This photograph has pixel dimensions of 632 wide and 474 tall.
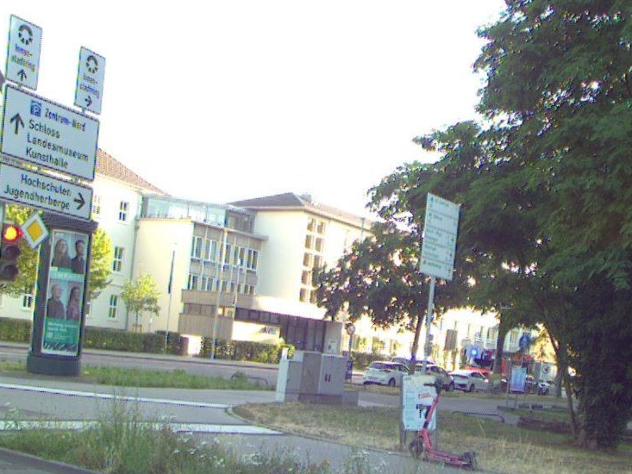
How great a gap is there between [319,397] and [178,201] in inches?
2247

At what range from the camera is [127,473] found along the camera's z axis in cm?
934

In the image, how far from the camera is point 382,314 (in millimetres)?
37460

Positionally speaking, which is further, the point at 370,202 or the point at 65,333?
the point at 370,202

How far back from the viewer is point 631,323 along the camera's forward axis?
19.5 m

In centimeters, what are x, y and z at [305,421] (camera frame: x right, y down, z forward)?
(-20, 349, 1643)

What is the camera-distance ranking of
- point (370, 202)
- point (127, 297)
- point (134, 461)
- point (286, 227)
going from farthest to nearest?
point (286, 227) → point (127, 297) → point (370, 202) → point (134, 461)

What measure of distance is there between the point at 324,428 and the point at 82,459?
21.2 ft

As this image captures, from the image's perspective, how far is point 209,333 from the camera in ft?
215

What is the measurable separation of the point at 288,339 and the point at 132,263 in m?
15.6

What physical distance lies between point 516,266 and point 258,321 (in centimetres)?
4802

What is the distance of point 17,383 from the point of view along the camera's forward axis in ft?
69.7

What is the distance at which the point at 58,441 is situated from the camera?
10.6m

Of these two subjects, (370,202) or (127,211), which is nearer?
(370,202)

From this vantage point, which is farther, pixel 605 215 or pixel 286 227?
pixel 286 227

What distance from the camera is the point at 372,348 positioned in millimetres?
77895

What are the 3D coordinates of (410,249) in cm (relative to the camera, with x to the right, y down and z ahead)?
(405, 56, 3685)

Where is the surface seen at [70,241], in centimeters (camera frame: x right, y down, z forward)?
(-695, 15, 2412)

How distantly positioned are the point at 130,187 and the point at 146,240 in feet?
14.9

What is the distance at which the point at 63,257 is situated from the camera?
944 inches

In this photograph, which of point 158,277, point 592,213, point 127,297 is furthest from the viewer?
point 158,277

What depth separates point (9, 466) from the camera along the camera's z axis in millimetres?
9937

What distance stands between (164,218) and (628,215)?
63730 millimetres
